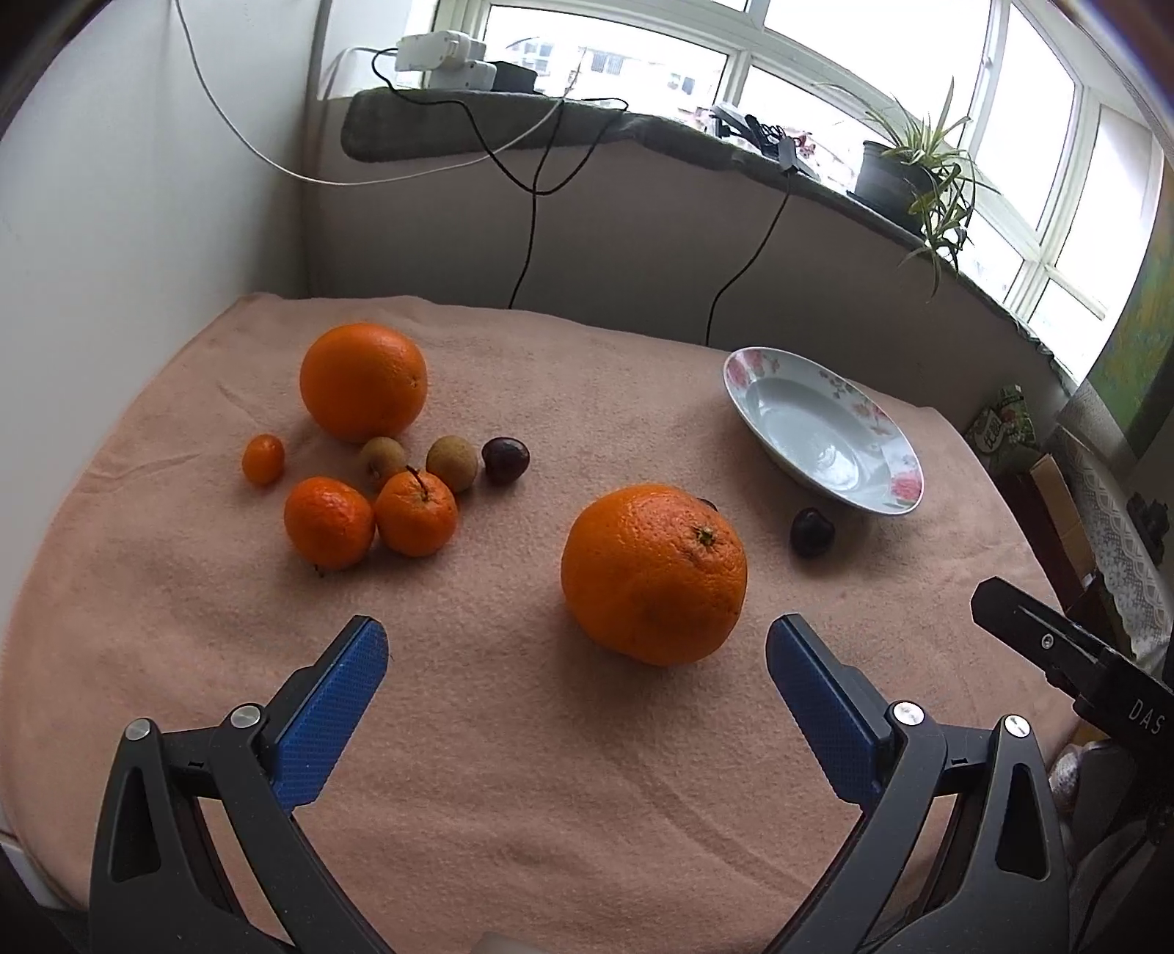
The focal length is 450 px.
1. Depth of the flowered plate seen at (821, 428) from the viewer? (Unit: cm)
around 32.8 cm
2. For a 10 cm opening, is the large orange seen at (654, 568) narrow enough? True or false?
true
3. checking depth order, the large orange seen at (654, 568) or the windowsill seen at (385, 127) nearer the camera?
the large orange
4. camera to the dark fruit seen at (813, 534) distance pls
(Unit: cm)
around 22.8 cm
